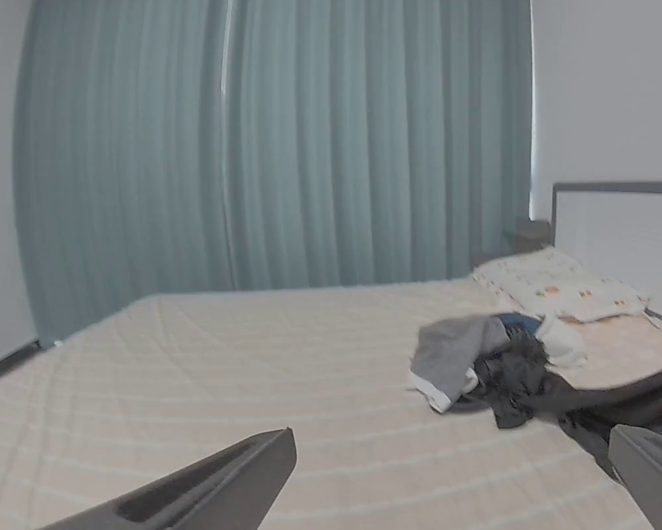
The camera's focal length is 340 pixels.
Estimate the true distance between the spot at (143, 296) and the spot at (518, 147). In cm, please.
About 238.2 cm, straight-line.

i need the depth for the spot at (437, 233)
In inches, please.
It's 72.1 in away.

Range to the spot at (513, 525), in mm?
Close to 326 mm.

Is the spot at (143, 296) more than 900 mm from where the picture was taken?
Yep

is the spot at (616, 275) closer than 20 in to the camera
Nope

